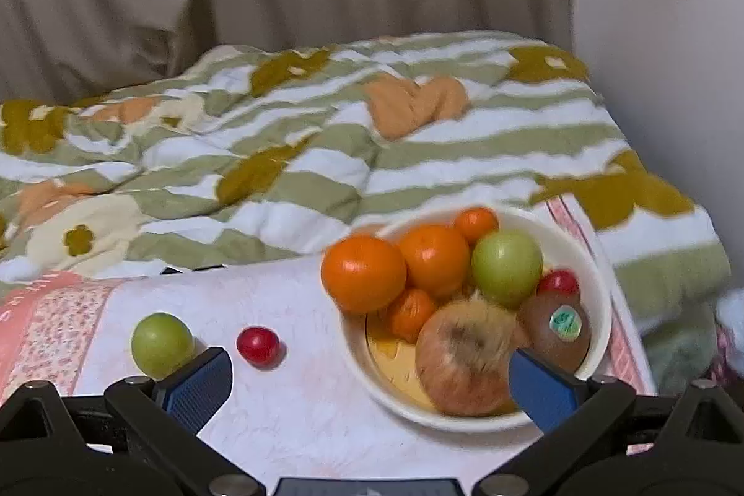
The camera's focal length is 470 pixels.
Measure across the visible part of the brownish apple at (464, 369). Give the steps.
Physical size ~ 7.3 cm
Edges: (455, 415), (480, 298)
Size in pixels = sqrt((480 - 455)**2 + (415 - 298)**2) = 120 px
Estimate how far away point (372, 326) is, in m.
0.350
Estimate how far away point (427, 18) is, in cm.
131.3
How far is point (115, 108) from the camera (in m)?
1.061
